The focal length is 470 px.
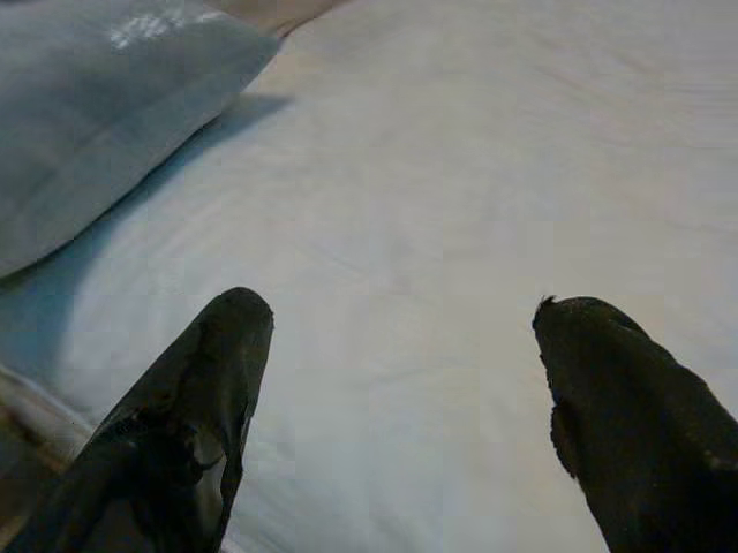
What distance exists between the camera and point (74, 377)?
14.41 inches

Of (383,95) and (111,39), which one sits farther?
(383,95)

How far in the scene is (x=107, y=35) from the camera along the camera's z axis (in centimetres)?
40.4

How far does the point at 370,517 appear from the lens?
0.875 ft

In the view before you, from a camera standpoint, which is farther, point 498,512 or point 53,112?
point 53,112

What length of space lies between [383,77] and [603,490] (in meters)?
0.61

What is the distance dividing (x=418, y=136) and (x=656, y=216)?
24.3 centimetres

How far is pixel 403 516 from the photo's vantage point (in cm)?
26.2

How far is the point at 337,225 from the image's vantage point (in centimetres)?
40.8

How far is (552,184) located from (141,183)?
15.96 inches

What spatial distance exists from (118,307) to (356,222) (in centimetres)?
20.8

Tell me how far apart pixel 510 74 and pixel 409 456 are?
51.4 cm

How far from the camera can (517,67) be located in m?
0.61

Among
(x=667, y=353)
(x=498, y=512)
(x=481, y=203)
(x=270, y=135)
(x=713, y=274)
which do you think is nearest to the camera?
(x=667, y=353)

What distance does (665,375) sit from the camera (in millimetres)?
69

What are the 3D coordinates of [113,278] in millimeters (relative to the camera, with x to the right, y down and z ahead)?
(-213, 2, 394)

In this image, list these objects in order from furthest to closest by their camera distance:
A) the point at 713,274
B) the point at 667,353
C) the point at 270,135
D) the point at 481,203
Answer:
the point at 270,135, the point at 481,203, the point at 713,274, the point at 667,353

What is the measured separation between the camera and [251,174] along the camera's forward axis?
0.47 metres

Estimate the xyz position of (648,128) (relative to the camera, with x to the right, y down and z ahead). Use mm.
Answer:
(298, -155, 483)

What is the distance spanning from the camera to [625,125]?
492 mm

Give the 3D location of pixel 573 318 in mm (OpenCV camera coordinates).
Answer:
(40, 8, 90)

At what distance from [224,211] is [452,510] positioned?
0.31 meters

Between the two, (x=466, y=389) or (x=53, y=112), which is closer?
(x=466, y=389)
